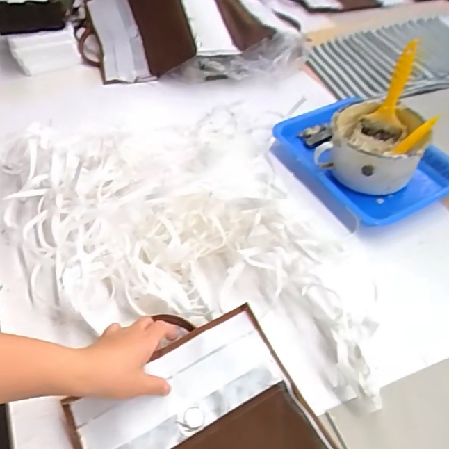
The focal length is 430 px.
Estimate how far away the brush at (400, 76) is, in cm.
67.0
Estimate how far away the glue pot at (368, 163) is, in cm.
67.2
